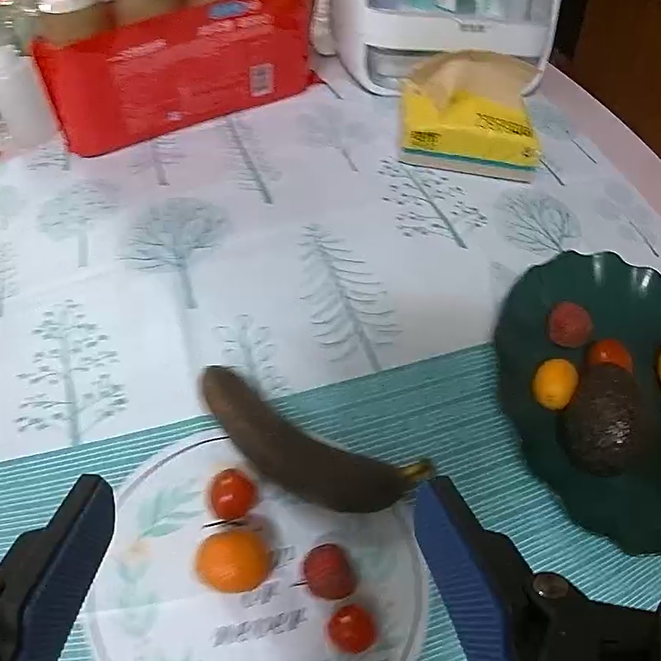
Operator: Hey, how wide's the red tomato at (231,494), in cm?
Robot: 2.9 centimeters
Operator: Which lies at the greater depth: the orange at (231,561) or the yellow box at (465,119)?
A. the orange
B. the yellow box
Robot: B
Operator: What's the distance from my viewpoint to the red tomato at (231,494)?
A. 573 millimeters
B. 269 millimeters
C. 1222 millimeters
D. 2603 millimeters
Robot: B
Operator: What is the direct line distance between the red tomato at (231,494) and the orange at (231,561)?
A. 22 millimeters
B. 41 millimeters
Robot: B
